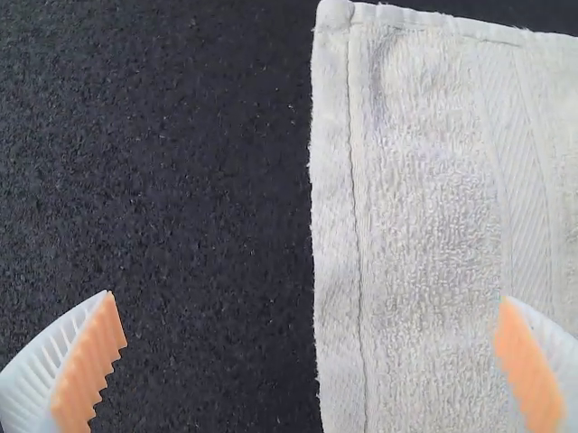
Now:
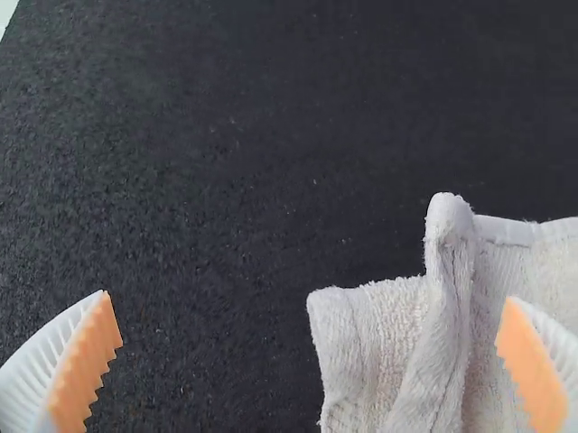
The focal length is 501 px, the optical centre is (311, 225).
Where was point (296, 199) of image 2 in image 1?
out of view
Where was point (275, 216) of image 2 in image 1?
out of view
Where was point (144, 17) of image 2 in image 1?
[36, 115]
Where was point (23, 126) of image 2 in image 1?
out of view
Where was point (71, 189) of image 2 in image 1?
out of view
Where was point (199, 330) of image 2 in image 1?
out of view
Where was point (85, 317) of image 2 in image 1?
on the gripper
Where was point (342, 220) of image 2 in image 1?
out of view
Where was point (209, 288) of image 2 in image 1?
out of view
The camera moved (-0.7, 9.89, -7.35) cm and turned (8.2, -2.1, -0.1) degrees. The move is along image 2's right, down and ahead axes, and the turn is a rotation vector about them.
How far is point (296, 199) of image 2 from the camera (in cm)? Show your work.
Match in image 1: out of view, so can't triangulate
Depth by eye ≈ 20.7 cm
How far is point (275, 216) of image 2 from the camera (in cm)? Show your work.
Match in image 1: out of view, so can't triangulate
Depth by eye ≈ 20.5 cm
